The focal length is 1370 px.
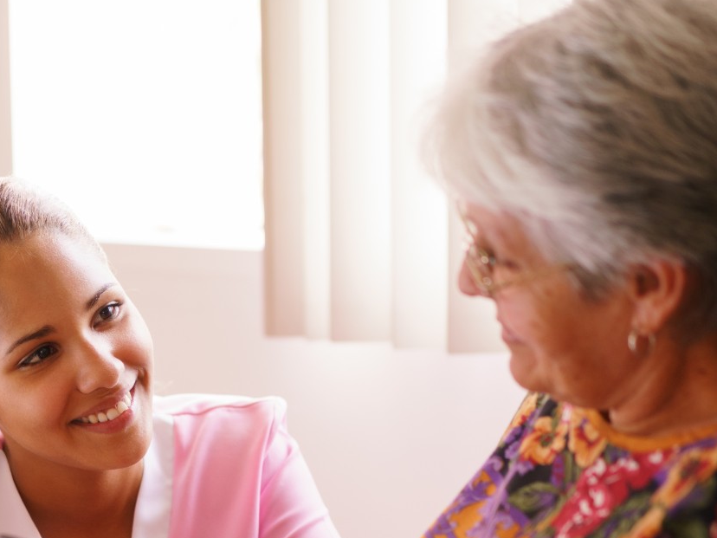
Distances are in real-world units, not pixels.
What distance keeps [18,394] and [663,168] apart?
714mm

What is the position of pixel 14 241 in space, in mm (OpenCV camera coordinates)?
(-331, -27, 1291)

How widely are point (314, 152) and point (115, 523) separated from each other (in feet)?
1.88

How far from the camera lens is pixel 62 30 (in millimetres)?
2205

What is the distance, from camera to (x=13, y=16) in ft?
6.92

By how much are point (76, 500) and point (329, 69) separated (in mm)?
628

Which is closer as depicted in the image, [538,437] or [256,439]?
[538,437]

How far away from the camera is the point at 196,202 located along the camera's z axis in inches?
87.8

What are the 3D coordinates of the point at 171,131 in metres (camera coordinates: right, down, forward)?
(-0.31, -0.23, 2.25)

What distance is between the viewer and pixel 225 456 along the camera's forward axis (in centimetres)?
144

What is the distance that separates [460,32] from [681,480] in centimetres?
85

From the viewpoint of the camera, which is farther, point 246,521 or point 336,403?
point 336,403

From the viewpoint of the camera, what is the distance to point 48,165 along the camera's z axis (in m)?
2.21

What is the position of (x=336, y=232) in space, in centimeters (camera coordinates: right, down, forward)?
(-3, -5, 173)

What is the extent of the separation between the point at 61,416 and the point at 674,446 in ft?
2.07

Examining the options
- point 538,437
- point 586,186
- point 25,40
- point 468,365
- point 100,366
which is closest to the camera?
point 586,186

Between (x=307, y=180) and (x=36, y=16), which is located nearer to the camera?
(x=307, y=180)

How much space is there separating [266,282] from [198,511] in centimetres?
45

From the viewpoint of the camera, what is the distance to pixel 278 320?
1.80 meters

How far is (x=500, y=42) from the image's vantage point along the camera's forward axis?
88 centimetres

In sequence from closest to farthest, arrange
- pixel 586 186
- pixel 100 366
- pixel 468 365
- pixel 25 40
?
1. pixel 586 186
2. pixel 100 366
3. pixel 468 365
4. pixel 25 40

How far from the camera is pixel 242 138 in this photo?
2178 millimetres

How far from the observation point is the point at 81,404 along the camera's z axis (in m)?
1.29
